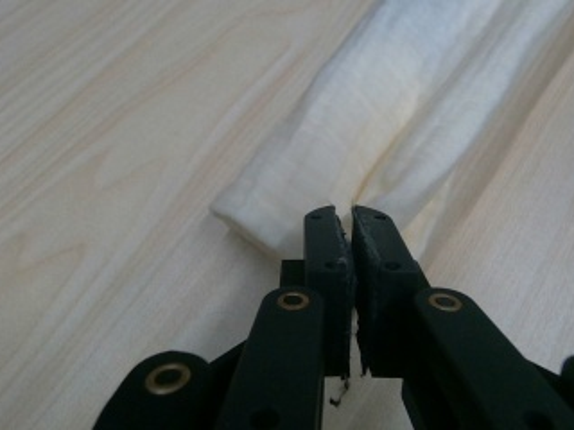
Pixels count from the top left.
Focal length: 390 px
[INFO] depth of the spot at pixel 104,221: 0.144 metres
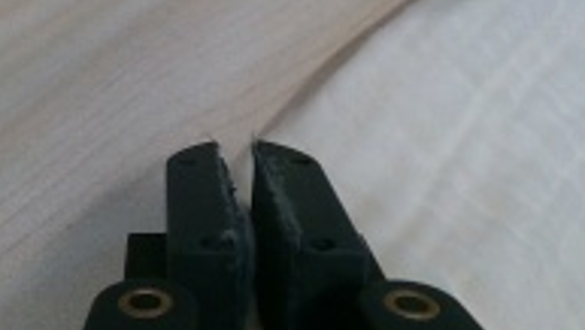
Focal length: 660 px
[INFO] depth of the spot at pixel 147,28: 0.128 metres
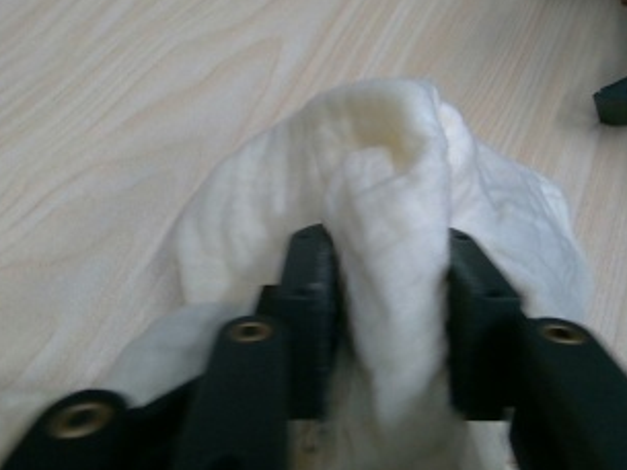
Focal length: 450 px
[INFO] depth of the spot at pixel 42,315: 0.124 metres
